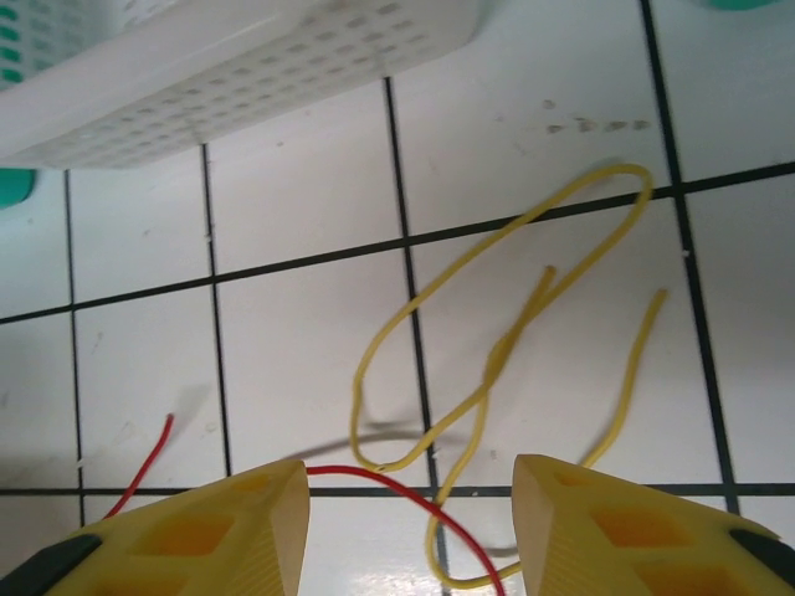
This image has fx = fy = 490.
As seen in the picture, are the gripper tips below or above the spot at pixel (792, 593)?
above

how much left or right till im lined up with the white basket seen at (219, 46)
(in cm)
4.3 left

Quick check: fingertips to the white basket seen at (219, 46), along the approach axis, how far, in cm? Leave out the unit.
5.8

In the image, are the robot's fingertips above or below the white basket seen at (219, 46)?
below

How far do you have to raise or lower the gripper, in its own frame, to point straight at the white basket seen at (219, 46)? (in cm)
7.5 up

